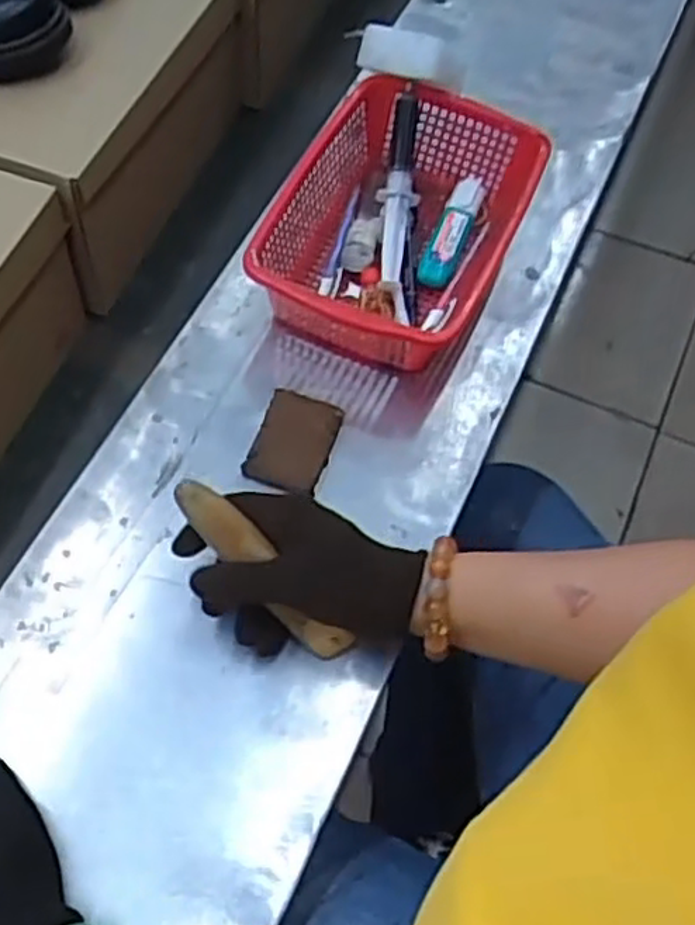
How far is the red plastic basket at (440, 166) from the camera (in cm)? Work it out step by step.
Edges: (458, 93), (338, 352)
Real size ≈ 20.2 cm
Size in the image = √((458 − 338)² + (352 − 93)²) = 285 px
Focal length ≈ 890 px
Distance from the camera = focal length × real size / size in the image = 890 × 20.2 / 285 = 63.1 cm
